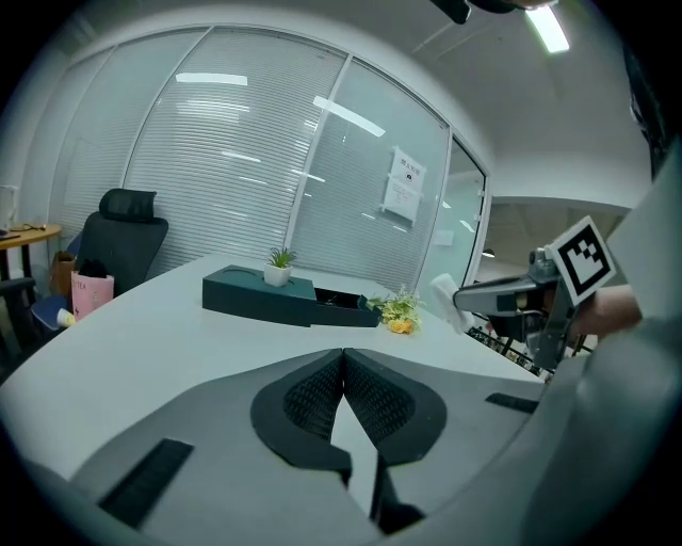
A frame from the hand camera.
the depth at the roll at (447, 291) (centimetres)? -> 19.2 centimetres.
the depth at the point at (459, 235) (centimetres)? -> 170.3 centimetres.
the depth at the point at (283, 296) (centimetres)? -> 31.8 centimetres.
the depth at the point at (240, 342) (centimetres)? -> 23.4 centimetres.
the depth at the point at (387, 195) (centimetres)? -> 104.5 centimetres.
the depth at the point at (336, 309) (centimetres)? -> 37.3 centimetres.
